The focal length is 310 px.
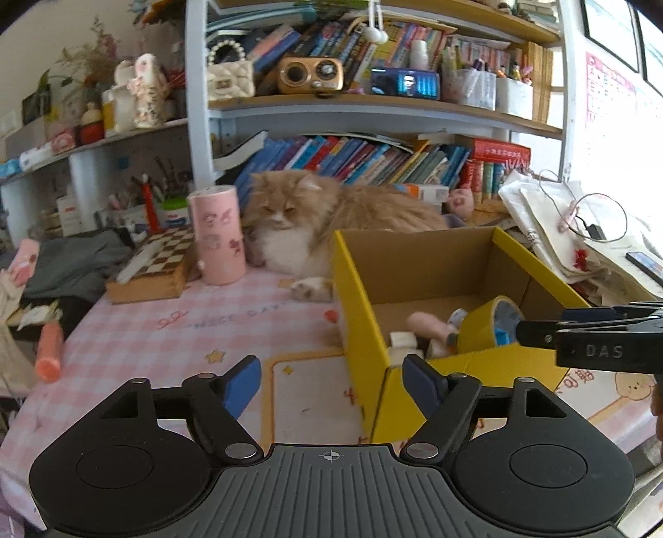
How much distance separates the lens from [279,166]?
685 mm

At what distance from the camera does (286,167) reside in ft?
2.24

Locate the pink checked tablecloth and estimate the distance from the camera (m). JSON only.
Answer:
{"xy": [174, 326], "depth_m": 0.414}

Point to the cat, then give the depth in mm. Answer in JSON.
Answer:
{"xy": [314, 215], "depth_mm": 535}

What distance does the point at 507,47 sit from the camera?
0.57 meters

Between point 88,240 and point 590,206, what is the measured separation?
1.25m

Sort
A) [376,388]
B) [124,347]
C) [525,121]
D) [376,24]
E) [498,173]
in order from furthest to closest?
[498,173], [525,121], [376,24], [124,347], [376,388]

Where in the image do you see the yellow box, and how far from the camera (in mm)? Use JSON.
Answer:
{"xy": [360, 306], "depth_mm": 258}

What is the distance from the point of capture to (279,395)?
0.31m

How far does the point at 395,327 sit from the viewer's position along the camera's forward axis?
15.62 inches

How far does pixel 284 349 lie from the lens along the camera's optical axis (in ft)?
1.24

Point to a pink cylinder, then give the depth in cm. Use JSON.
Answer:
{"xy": [218, 236], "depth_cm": 48.1}

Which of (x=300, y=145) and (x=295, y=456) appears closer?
(x=295, y=456)

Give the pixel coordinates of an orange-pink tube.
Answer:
[49, 352]

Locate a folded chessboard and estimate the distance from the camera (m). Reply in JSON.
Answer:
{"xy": [155, 265], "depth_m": 0.491}

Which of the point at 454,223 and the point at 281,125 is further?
the point at 281,125

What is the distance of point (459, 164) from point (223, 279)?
646mm

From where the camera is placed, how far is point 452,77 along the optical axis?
562 millimetres

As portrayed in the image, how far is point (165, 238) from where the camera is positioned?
0.62 meters

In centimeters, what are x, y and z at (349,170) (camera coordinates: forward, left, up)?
(70.8, -4.0, 27.3)

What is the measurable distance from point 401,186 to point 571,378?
54.1 cm

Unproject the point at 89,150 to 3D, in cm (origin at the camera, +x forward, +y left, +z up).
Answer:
(62.0, 70.3, 38.8)

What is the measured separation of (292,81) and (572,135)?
2.478 ft
